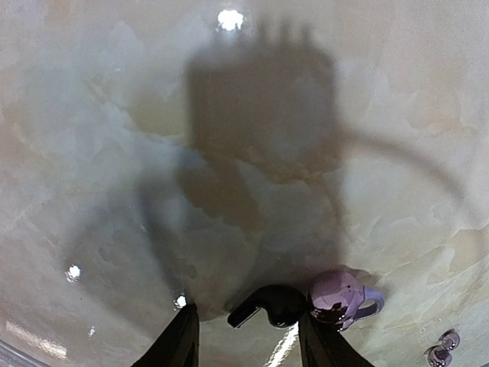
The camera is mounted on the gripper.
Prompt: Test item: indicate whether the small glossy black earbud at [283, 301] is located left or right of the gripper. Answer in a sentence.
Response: With respect to the fingers, the small glossy black earbud at [283, 301] is located on the right.

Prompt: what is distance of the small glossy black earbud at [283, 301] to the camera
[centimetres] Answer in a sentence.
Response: The distance between the lens and the small glossy black earbud at [283, 301] is 8.5 centimeters.

